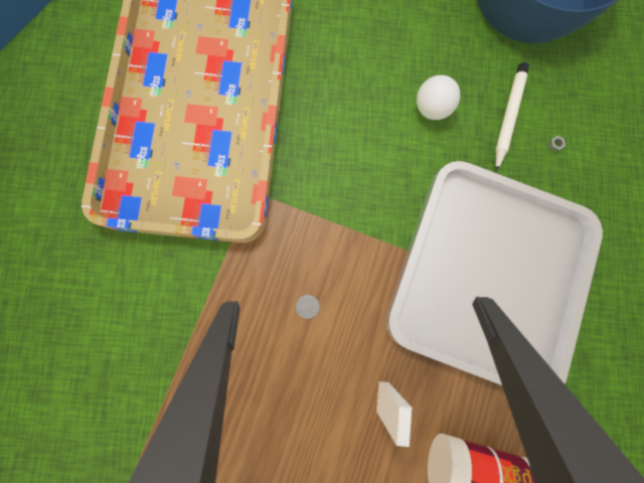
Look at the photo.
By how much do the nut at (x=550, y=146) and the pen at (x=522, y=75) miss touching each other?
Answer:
0.04 m
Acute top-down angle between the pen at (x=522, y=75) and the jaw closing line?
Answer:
71°
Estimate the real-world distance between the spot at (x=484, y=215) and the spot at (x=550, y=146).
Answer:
0.10 m
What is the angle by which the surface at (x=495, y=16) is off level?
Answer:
71°
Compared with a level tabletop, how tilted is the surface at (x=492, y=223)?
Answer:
0°
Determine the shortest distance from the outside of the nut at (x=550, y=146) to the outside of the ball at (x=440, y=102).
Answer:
0.11 m
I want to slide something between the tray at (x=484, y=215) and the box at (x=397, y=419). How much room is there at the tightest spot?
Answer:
0.03 m
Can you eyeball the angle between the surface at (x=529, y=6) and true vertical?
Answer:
2°
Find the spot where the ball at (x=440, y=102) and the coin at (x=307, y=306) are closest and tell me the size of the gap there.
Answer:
0.20 m
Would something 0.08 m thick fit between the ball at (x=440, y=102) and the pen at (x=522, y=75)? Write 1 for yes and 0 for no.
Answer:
0
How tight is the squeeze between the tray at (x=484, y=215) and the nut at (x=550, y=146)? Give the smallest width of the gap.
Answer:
0.05 m
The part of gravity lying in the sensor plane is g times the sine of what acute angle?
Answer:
9°
